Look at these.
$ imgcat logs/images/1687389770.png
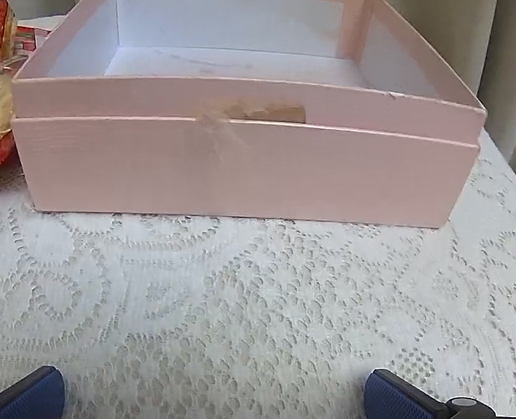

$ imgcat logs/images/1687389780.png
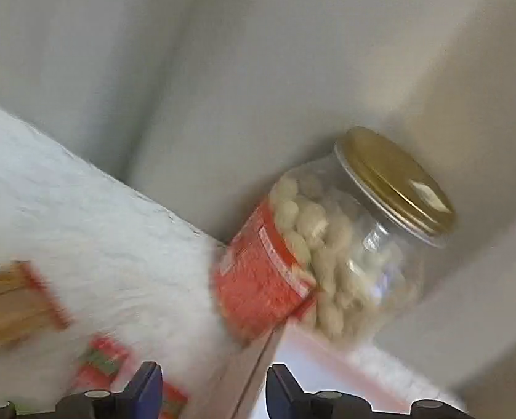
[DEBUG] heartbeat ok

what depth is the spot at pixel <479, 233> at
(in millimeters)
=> The spot at pixel <479, 233> lies at roughly 292 mm from the camera.
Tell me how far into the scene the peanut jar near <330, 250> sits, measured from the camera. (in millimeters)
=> The estimated depth of the peanut jar near <330, 250> from the camera is 265 mm.
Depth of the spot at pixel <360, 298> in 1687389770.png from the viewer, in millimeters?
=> From the lens, the spot at pixel <360, 298> in 1687389770.png is about 182 mm away.
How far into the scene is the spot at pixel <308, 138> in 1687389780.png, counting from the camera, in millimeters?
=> The spot at pixel <308, 138> in 1687389780.png is at a depth of 297 mm.
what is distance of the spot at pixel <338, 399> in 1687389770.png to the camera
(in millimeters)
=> The camera is separated from the spot at pixel <338, 399> in 1687389770.png by 147 mm.
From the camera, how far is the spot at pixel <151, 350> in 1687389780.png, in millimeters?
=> The camera is separated from the spot at pixel <151, 350> in 1687389780.png by 255 mm.
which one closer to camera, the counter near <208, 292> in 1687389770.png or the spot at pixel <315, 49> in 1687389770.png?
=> Of the counter near <208, 292> in 1687389770.png and the spot at pixel <315, 49> in 1687389770.png, nearest the camera position is the counter near <208, 292> in 1687389770.png.
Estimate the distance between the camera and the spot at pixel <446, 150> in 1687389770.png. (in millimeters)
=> From where the picture was taken, the spot at pixel <446, 150> in 1687389770.png is about 191 mm away.
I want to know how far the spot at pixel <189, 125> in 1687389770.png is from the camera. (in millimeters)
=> The spot at pixel <189, 125> in 1687389770.png lies at roughly 182 mm from the camera.
